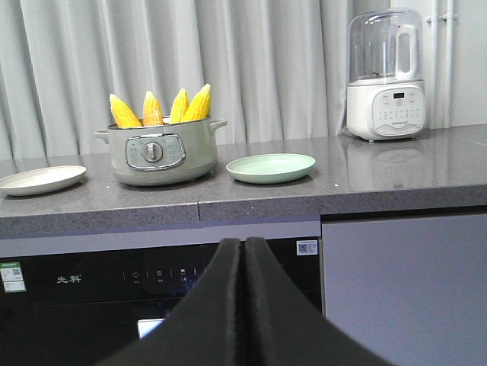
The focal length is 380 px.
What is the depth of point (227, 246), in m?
0.109
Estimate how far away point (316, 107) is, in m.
1.298
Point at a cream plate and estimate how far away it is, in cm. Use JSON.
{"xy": [268, 168], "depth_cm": 89.2}
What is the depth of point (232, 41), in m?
1.245
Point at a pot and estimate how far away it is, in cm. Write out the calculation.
Position in the image: (164, 154)
Endpoints: (110, 157), (216, 148)
Span in pixels = sqrt((216 - 110)**2 + (157 - 148)**2) = 106 px
Actual span ~ 23.6 cm
Depth = focal length * actual span / span in pixels = 380 * 23.6 / 106 = 84.6 cm
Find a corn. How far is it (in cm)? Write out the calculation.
Position in the image: (125, 118)
Endpoints: (113, 116), (129, 107)
Span in pixels = sqrt((129 - 113)**2 + (116 - 107)**2) = 18 px
Actual span ~ 4.3 cm
Depth = focal length * actual span / span in pixels = 380 * 4.3 / 18 = 90.8 cm
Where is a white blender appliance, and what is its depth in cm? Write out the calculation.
Position in the image: (386, 104)
Endpoints: (348, 74), (421, 74)
Span in pixels = 421 - 348 = 73 px
Actual span ~ 22.6 cm
Depth = focal length * actual span / span in pixels = 380 * 22.6 / 73 = 117.6 cm
